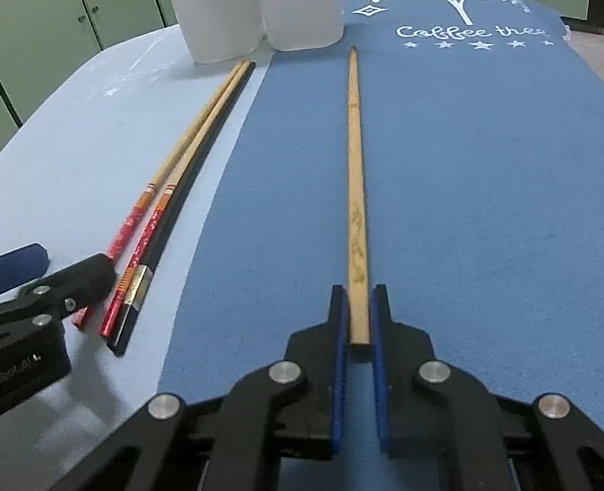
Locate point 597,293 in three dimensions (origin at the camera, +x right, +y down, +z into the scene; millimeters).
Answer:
(108, 21, 113)

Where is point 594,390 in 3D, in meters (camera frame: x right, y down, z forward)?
(0.092, 0.051, 0.093)

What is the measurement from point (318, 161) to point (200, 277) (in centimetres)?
8.2

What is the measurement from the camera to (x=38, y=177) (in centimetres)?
26.2

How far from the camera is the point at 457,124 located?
189 millimetres

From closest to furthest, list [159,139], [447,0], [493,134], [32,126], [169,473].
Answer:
1. [169,473]
2. [493,134]
3. [159,139]
4. [447,0]
5. [32,126]

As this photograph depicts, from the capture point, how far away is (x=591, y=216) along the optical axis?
0.437ft

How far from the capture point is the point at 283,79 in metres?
0.26

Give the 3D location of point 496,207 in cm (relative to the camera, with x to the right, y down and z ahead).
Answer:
(8.2, -1.5, 14.9)

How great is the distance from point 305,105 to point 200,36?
0.15m

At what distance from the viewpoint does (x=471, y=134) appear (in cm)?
18.2

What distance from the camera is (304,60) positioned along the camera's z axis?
0.902 feet

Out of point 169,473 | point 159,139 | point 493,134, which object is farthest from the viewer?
point 159,139

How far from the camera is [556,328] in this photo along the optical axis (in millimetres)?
110

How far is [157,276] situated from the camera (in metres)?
0.17

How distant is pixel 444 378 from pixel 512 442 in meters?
0.02

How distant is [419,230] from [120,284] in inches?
5.24

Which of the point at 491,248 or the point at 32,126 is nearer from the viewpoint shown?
the point at 491,248

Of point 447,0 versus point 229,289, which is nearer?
point 229,289

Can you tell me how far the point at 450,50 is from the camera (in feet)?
0.81

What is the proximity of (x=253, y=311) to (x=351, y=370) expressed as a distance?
0.145 ft

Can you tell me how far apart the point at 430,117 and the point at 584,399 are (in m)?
0.16

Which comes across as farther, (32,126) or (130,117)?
(32,126)
